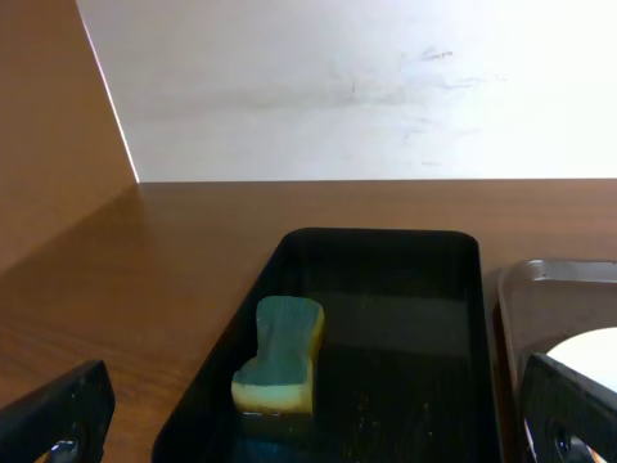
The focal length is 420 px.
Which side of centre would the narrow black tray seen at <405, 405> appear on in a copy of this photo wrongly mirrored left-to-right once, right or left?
left

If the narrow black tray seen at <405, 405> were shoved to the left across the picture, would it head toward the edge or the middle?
the middle

